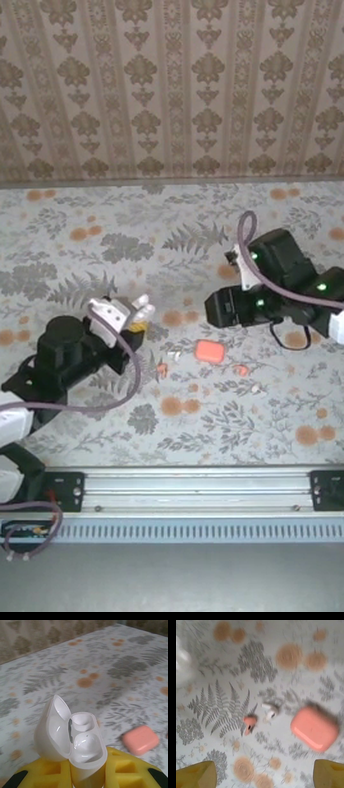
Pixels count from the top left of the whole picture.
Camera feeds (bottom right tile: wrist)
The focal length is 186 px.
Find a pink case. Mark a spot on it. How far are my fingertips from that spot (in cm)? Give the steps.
Where the fingertips would meet: at (265, 768), depth: about 9.3 cm
Pink case: at (314, 728), depth: about 23.8 cm
Ahead = object depth - fingertip depth = 23.8 - 9.3 = 14.5 cm
Right of the fingertips: about 6.5 cm
Down from the fingertips: about 0.3 cm
Total distance = sqrt(ahead^2 + right^2 + down^2) = sqrt(14.5^2 + 6.5^2 + 0.3^2) = 15.9 cm
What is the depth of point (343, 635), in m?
0.250
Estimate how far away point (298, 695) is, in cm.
27.1
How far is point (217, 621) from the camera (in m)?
0.355
